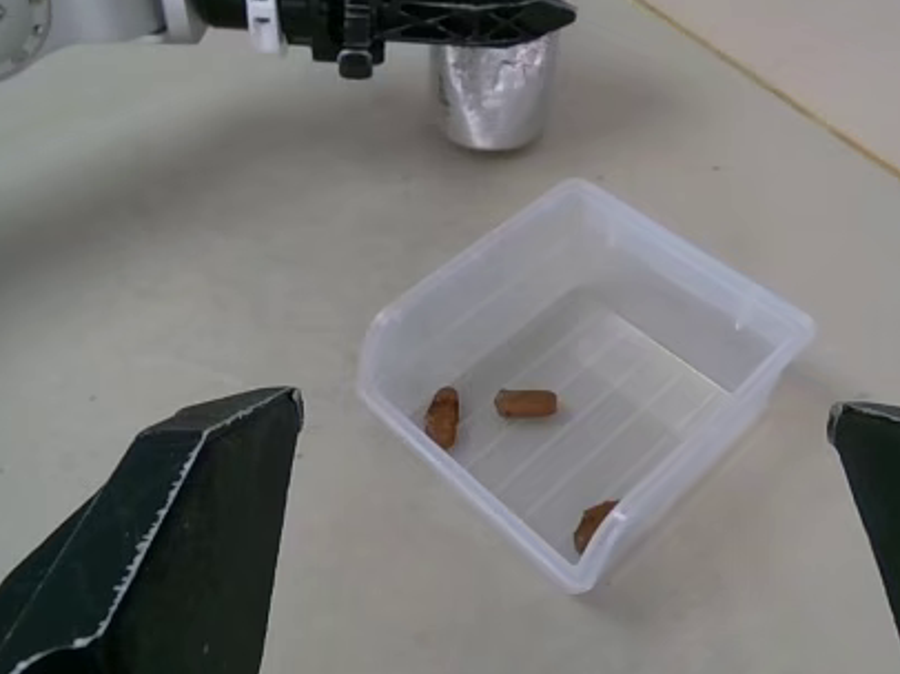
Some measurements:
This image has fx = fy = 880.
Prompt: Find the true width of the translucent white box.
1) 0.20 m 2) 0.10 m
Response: 2) 0.10 m

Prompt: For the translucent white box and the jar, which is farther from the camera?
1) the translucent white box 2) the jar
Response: 2) the jar

